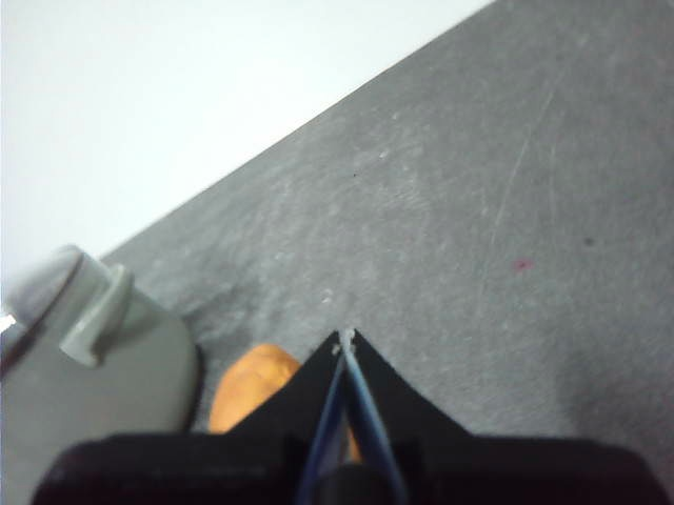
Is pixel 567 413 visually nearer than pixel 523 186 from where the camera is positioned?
Yes

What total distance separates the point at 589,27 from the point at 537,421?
38.5 centimetres

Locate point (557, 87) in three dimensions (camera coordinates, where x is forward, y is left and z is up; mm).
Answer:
(397, -176, 136)

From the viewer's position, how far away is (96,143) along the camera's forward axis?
820mm

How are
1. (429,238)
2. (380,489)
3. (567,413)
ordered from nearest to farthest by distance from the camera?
1. (380,489)
2. (567,413)
3. (429,238)

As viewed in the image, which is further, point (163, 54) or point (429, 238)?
point (163, 54)

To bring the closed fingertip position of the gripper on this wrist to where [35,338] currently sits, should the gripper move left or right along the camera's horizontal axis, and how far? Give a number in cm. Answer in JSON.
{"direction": "left", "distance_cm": 18.8}

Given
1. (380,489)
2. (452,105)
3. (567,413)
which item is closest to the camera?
(380,489)

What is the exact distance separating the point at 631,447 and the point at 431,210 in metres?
0.229

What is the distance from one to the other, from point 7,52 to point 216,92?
1.048 feet

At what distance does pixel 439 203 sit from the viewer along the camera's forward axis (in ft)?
1.251

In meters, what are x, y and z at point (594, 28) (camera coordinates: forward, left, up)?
(0.431, -0.225, 0.201)

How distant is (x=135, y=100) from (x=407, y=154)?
0.517 m

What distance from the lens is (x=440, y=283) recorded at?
31.5cm

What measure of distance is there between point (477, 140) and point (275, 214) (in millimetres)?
267

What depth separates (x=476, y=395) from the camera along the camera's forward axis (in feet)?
0.794

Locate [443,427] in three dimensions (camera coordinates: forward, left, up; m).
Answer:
(0.082, -0.017, -0.030)

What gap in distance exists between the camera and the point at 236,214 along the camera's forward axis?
2.190 ft

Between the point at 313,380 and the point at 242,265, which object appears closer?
the point at 313,380

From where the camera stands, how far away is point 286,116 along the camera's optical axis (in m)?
0.783

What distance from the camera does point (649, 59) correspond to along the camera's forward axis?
349mm

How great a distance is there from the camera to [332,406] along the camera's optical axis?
0.102 m

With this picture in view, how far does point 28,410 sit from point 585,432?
29.4 cm

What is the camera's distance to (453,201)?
37.2 centimetres

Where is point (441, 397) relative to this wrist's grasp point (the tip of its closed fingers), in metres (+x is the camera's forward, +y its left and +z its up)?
(0.120, -0.051, -0.052)

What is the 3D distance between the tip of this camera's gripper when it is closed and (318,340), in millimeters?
221

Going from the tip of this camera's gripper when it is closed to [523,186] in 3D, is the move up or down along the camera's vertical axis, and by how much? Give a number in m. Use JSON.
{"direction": "up", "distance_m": 0.071}
